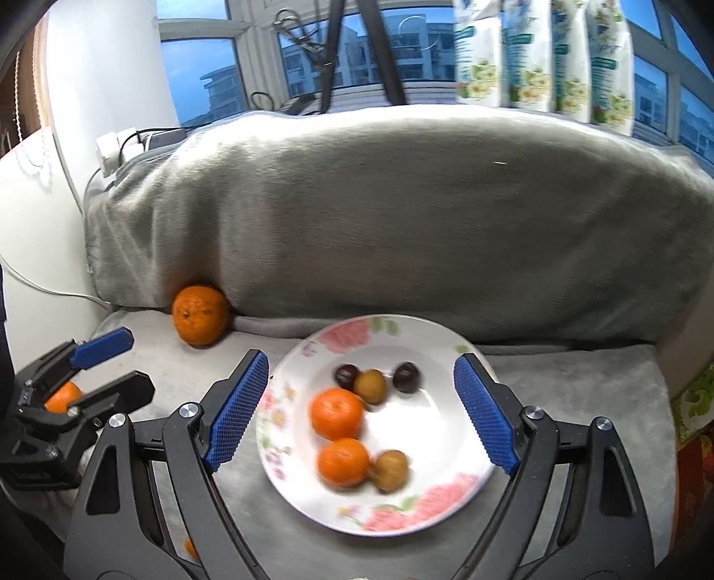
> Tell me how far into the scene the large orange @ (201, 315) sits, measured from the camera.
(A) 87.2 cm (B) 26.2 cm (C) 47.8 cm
B
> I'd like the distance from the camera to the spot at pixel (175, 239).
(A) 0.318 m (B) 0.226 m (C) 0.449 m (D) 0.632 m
B
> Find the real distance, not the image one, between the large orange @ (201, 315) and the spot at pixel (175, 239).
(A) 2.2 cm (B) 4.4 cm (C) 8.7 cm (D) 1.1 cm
C
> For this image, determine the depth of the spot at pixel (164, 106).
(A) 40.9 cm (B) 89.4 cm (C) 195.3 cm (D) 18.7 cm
A
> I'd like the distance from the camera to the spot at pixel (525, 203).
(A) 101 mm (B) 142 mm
B
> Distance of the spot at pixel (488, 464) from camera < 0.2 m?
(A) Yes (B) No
A
